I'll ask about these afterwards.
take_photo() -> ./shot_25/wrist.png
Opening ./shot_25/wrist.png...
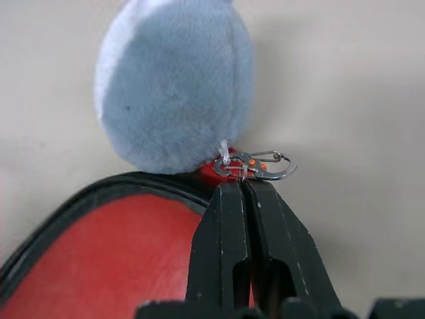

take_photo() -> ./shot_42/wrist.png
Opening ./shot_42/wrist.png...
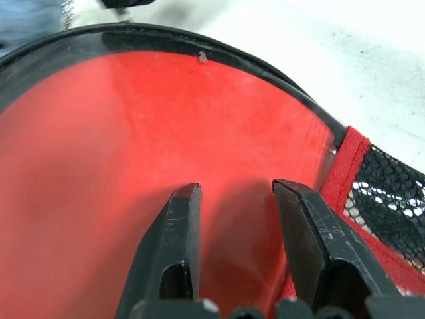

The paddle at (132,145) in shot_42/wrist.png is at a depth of 11.0 centimetres.
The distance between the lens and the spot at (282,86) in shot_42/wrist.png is 12.9 centimetres.
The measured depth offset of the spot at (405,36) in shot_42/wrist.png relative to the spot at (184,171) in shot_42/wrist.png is 5.2 centimetres.
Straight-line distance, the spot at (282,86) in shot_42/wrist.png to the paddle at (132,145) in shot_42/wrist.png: 7.7 centimetres.
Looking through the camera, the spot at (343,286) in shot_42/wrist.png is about 6.1 centimetres away.
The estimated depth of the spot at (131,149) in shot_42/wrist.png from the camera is 10.9 centimetres.
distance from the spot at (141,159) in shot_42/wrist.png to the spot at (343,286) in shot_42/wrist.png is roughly 8.2 centimetres
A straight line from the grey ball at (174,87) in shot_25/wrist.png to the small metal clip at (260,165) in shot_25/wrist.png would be 4.2 centimetres long.
